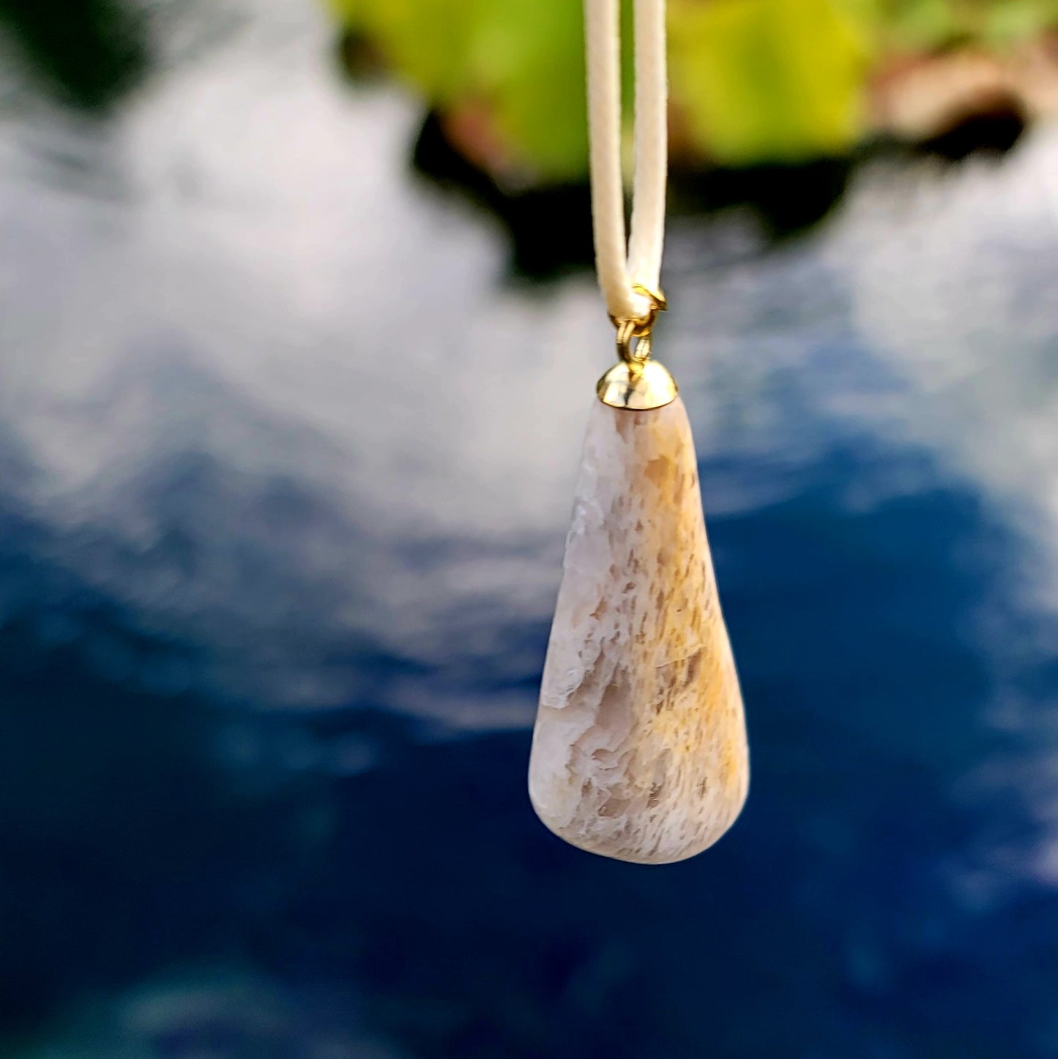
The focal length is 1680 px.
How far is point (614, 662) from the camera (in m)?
0.133
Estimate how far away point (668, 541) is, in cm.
13.0
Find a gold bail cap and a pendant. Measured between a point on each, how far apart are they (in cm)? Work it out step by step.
Gold bail cap: at (638, 364), depth ~ 12.7 cm
Pendant: at (638, 645), depth ~ 13.2 cm
Gap in the image plane ~ 2.2 cm
Depth gap = 13.2 - 12.7 = 0.5 cm
Straight-line distance = sqrt(gap in the image plane**2 + depth gap**2) = sqrt(2.2**2 + 0.5**2) = 2.3 cm
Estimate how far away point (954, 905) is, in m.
0.178
